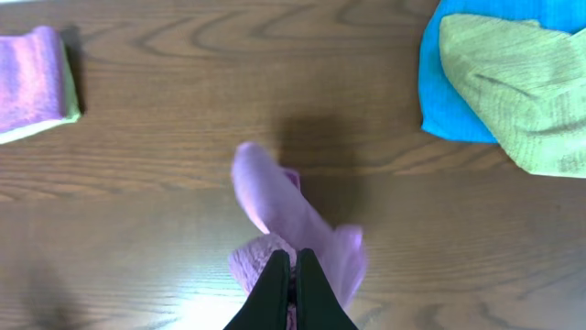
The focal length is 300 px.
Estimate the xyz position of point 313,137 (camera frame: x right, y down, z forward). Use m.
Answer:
(0.035, -0.039, 0.448)

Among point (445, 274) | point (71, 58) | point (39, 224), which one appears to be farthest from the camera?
point (71, 58)

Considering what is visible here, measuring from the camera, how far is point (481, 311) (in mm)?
397

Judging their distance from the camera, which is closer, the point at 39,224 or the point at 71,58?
the point at 39,224

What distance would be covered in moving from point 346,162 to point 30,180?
49.9cm

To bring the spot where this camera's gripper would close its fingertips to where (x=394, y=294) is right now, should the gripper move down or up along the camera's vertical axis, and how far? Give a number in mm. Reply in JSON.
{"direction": "down", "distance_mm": 146}

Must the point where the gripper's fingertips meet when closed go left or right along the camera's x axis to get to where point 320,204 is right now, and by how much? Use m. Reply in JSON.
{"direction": "right", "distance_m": 0.043}

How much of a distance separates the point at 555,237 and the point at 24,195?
0.789 meters

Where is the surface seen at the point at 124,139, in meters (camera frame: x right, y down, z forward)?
(-0.262, -0.038, 0.468)

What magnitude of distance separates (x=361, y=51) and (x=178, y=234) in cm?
39.5

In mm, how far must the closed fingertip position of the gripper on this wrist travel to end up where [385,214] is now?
359

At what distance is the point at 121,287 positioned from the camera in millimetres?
434

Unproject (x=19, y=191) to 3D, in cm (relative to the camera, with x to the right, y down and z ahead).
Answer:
(-43.0, 4.3, 46.7)

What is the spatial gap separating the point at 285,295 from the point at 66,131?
1.817ft

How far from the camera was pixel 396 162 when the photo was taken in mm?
434

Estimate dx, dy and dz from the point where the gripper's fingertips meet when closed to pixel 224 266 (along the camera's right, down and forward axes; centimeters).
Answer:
(-9.5, 11.3, 33.4)

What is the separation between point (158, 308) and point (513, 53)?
0.621 m

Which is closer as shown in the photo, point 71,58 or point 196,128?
point 196,128

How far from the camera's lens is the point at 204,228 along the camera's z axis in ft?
1.439

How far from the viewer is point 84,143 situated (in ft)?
1.548

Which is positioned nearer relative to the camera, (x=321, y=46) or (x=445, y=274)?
(x=445, y=274)

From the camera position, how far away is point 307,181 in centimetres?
43.9

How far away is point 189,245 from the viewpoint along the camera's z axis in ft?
1.433

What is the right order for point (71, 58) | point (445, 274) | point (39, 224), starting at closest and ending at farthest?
point (445, 274)
point (39, 224)
point (71, 58)

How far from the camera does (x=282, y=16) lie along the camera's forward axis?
0.482m

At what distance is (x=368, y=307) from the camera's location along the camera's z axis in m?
0.407

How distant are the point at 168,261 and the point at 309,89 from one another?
0.334 meters
